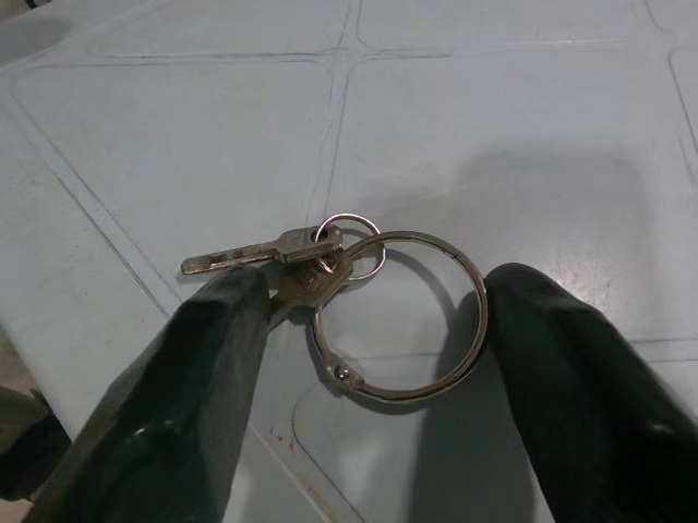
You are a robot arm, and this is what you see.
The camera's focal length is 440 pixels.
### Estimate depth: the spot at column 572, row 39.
It's roughly 16.1cm from the lens.

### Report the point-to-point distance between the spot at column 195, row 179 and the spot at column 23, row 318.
My estimate is 5.9cm.

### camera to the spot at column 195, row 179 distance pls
It's roughly 13.8cm from the lens.

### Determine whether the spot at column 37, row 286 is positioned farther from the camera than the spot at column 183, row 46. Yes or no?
No

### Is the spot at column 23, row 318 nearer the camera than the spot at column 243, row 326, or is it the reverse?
The spot at column 243, row 326.

